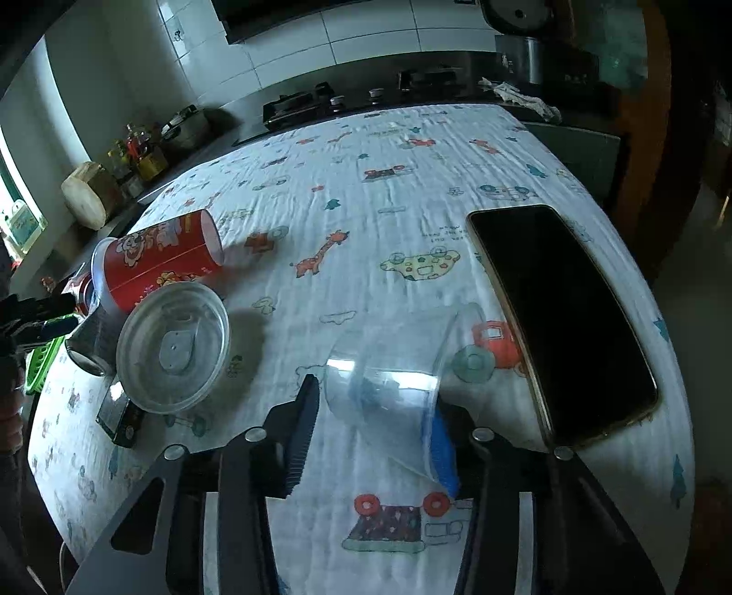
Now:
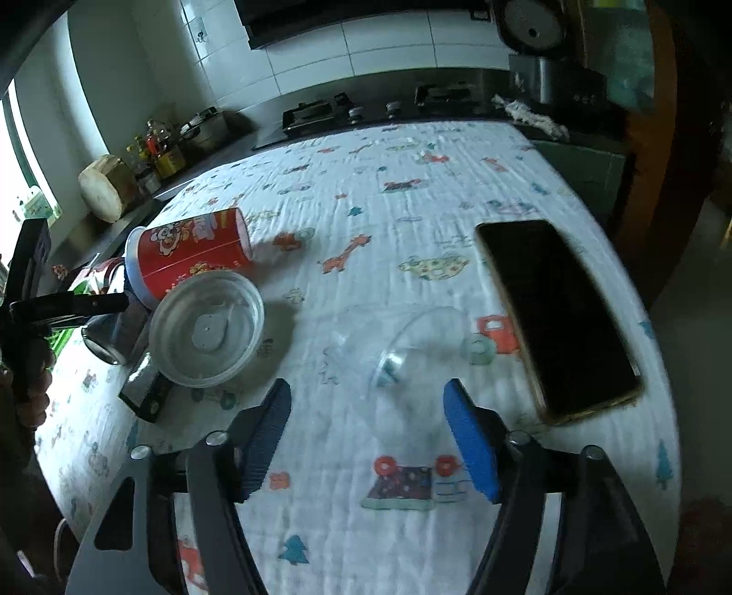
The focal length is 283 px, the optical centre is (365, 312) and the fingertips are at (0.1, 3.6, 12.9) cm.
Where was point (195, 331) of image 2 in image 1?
[162, 350]
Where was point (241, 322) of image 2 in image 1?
[209, 338]
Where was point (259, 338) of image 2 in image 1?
[226, 356]
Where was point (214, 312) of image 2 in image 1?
[181, 328]
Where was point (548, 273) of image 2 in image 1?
[552, 267]
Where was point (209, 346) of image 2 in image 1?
[176, 367]
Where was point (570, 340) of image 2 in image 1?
[581, 348]
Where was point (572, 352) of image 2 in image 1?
[583, 362]
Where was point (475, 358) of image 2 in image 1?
[471, 375]
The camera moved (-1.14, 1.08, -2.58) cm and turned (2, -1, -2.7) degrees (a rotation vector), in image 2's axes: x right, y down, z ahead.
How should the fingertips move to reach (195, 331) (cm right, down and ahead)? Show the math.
Same point in image 1: (162, 350)
Lens distortion: too large to triangulate
Depth by eye ≈ 18.6 cm
Right of the camera ≈ -12.9 cm
Down from the camera ≈ 1.4 cm
Offset = (right, down, depth) - fingertips = (-12.9, 1.4, 18.6) - (0.1, 3.6, 12.9) = (-13.0, -2.2, 5.7) cm
Between the fingers? no
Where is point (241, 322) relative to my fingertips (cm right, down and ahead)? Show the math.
Same point in image 1: (209, 338)
Lens distortion: too large to triangulate
Depth by eye ≈ 19.7 cm
Right of the camera ≈ -9.2 cm
Down from the camera ≈ 0.8 cm
Offset = (right, down, depth) - fingertips = (-9.2, 0.8, 19.7) - (0.1, 3.6, 12.9) = (-9.3, -2.8, 6.8) cm
Between the fingers? no
